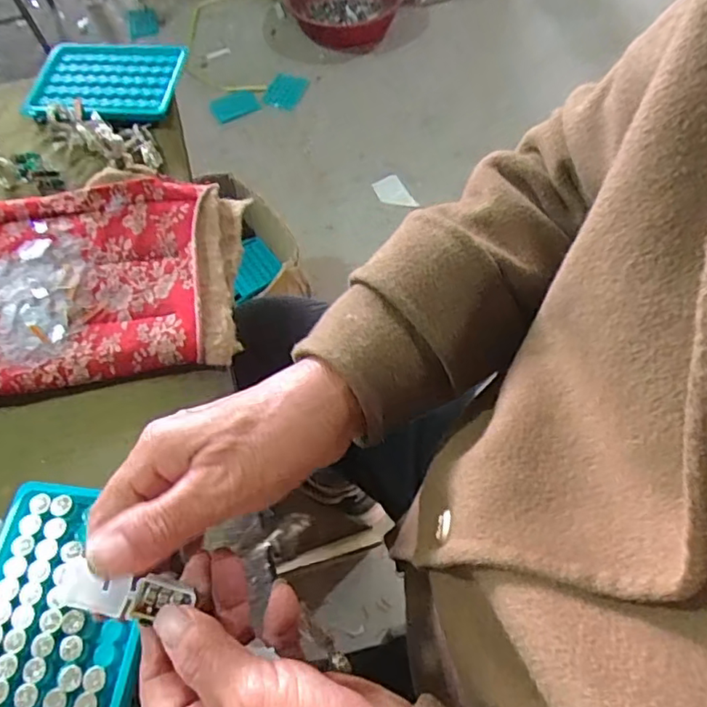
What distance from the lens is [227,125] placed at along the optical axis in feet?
4.950

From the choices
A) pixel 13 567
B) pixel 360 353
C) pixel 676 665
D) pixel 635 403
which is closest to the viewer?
pixel 676 665

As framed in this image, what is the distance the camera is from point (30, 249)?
0.422 metres

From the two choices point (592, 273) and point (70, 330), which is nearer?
point (592, 273)

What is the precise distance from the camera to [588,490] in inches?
8.42

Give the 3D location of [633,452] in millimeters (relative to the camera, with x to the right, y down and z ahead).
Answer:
(96, 34, 198)

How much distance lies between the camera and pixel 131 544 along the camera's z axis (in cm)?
22.3

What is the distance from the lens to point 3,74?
1664 millimetres

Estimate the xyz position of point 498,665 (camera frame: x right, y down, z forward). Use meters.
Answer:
(0.056, 0.121, 0.225)

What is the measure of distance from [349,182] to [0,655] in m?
1.333

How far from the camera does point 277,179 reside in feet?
4.604

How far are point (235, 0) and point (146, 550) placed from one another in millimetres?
1881

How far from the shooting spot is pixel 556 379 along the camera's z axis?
25.0cm

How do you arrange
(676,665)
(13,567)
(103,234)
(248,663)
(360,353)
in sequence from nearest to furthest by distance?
(676,665), (248,663), (360,353), (13,567), (103,234)

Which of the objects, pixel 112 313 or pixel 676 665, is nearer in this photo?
pixel 676 665

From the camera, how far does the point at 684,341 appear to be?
0.178 metres

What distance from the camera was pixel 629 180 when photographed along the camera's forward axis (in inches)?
7.49

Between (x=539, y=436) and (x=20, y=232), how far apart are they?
1.308 feet

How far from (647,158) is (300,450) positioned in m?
0.168

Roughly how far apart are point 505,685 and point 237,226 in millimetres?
353

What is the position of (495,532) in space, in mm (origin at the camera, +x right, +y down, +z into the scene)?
(52, 66, 212)

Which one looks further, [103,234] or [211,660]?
[103,234]

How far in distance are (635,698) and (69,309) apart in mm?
387
